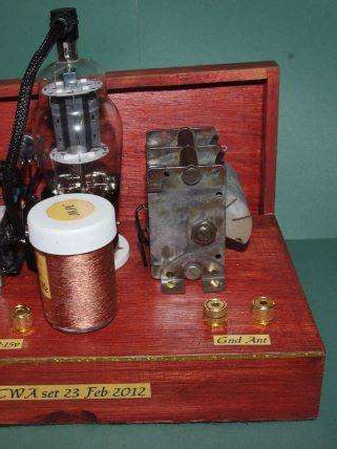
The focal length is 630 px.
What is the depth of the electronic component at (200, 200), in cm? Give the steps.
Edges: (207, 127), (207, 292)
Actual size ≈ 9.4 cm
Size in pixels = 292 − 127 = 165 px
Depth = focal length × actual size / size in pixels = 630 × 9.4 / 165 = 35.9 cm
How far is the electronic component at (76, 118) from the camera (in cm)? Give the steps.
Edges: (73, 7), (73, 192)
Actual size ≈ 10.6 cm
Size in pixels = 192 − 7 = 185 px
Depth = focal length × actual size / size in pixels = 630 × 10.6 / 185 = 36.1 cm
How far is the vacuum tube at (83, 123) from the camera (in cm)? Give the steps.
Edges: (73, 40), (67, 193)
Actual size ≈ 8.7 cm
Size in pixels = √((73 − 67)² + (193 − 40)²) = 153 px
Depth = focal length × actual size / size in pixels = 630 × 8.7 / 153 = 35.8 cm
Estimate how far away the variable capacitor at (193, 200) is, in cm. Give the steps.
Edges: (205, 127), (205, 291)
Actual size ≈ 9.4 cm
Size in pixels = 291 − 127 = 164 px
Depth = focal length × actual size / size in pixels = 630 × 9.4 / 164 = 36.1 cm
